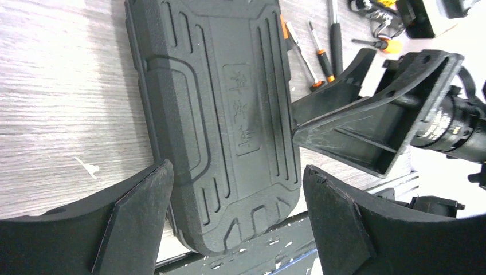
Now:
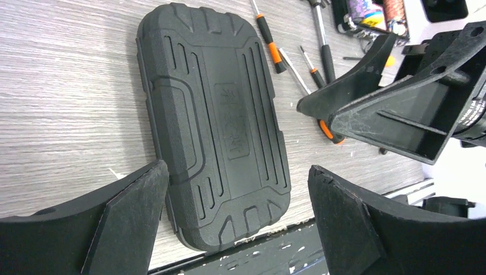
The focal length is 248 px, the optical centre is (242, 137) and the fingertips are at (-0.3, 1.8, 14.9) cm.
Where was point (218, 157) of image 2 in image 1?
[225, 154]
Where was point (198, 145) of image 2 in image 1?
[202, 141]
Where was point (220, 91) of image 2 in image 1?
[229, 74]
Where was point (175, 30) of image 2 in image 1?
out of view
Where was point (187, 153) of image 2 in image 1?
[190, 151]
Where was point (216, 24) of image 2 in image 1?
out of view
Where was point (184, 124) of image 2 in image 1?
[186, 116]
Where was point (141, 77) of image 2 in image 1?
[132, 50]
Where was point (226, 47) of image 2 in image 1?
[238, 17]
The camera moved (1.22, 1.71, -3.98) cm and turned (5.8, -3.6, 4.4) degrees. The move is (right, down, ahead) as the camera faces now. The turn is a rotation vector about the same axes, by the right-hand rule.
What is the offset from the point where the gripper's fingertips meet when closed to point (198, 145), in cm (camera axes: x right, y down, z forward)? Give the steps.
In image 1: (202, 141)
Lens distortion: small
Corrected for the turn = (202, 141) rotated by (-5.8, 3.6, -4.4) degrees = (219, 169)
Disparity in y = 169 - 145 = 24 px
Pixels from centre = 169 - 137 = 32 px
Depth = (focal length * move down - pixels from centre * move ahead) / disparity = (248 * 1.71 - 32 * (-3.98)) / 24 = (424.08 - (-127.36)) / 24 = 551.44 / 24 = 23.0 cm
Right of the camera = (x - centre x) * depth / focal length = (198 - 242) * 23.0 / 248 = -4.1 cm
Down from the camera = (y - centre y) * depth / focal length = (145 - 137) * 23.0 / 248 = 0.7 cm
Offset = (right, down, depth) - fingertips = (-4.1, 0.7, 23.0) - (-0.3, 1.8, 14.9) = (-3.8, -1.1, 8.1) cm
Between the fingers? no
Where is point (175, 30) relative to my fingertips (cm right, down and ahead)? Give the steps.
In image 1: out of view, so can't triangulate
Estimated depth ≈ 23.3 cm
Right of the camera ≈ -6.4 cm
Down from the camera ≈ -10.2 cm
Offset = (right, down, depth) - fingertips = (-6.4, -10.2, 23.3) - (-0.3, 1.8, 14.9) = (-6.1, -12.0, 8.4) cm
Between the fingers? no
